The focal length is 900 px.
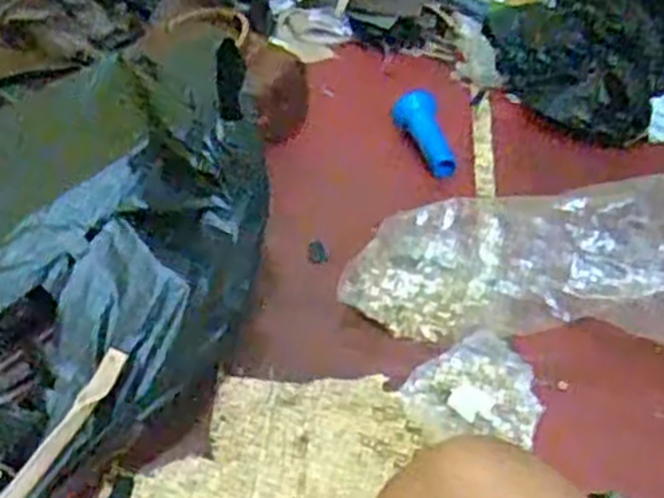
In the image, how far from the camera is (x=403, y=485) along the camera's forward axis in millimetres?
573

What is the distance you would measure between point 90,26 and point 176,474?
2.751ft

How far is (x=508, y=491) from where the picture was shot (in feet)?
1.842

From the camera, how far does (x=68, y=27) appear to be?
4.547ft

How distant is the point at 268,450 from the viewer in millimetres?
814

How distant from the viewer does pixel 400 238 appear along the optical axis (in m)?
1.016

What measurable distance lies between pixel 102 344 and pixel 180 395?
0.097 metres

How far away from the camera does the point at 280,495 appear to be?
0.774 m

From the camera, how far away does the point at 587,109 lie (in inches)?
55.78

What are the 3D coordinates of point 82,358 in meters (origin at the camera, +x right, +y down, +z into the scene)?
(-0.208, 0.091, 0.741)

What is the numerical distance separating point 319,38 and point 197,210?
789 millimetres

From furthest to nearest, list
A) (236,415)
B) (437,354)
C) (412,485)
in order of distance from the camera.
(437,354) → (236,415) → (412,485)

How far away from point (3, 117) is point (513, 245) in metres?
0.754

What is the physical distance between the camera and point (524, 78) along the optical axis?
1.456 m

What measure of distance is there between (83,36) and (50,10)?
64mm

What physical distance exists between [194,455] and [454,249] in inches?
14.04

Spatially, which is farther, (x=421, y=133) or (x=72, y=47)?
(x=72, y=47)

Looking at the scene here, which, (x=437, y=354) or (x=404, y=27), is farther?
(x=404, y=27)

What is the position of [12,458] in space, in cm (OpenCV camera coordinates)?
(-24.9, 16.4, 69.1)

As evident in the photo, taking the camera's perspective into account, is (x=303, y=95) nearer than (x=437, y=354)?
No

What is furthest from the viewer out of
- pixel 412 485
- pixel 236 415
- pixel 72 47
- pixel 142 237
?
pixel 72 47

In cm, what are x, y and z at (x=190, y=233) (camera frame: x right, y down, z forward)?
(-13.7, -1.5, 86.6)

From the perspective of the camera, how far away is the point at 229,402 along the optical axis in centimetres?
86.0
